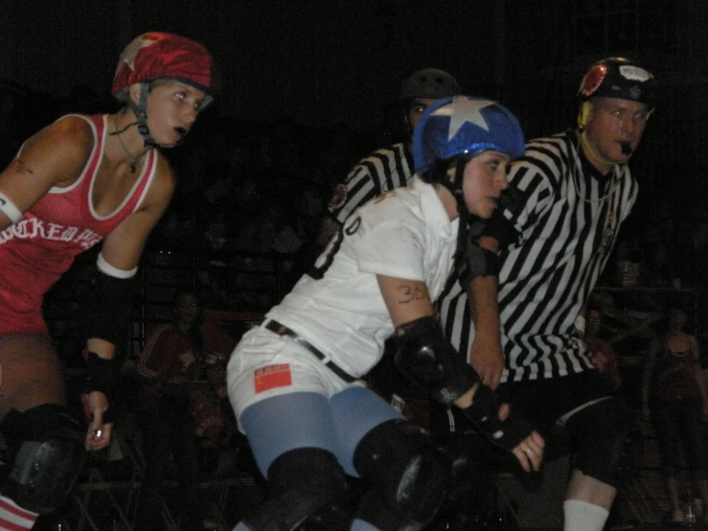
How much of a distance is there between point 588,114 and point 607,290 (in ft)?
36.4

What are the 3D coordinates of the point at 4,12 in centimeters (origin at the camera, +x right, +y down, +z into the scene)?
(-264, -190, 1802)

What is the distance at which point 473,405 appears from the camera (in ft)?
18.6

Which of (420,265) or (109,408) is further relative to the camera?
(109,408)

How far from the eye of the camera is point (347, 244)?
5.85m

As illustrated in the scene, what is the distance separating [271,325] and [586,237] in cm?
228

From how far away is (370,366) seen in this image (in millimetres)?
5969

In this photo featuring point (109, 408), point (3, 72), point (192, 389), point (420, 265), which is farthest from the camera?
point (3, 72)

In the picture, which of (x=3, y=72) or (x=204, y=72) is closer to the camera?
(x=204, y=72)

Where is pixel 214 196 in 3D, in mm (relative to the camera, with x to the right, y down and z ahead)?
(-1093, -543, 18672)

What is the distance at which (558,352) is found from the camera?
7781 mm

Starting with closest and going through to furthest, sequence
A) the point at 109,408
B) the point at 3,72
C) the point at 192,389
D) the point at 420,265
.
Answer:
the point at 420,265 → the point at 109,408 → the point at 192,389 → the point at 3,72

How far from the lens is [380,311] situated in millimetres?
5828

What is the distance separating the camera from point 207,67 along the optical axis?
650 cm

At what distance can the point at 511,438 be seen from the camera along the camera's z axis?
5.67 m

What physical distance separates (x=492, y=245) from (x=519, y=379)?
83 cm

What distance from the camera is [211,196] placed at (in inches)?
734

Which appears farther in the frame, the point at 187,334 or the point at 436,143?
the point at 187,334

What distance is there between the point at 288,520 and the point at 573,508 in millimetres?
2116

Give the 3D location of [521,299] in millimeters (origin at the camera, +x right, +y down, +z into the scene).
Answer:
(548, 111, 7812)

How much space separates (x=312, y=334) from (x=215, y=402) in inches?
302

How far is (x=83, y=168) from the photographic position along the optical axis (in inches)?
259

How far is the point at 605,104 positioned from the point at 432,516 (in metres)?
2.51
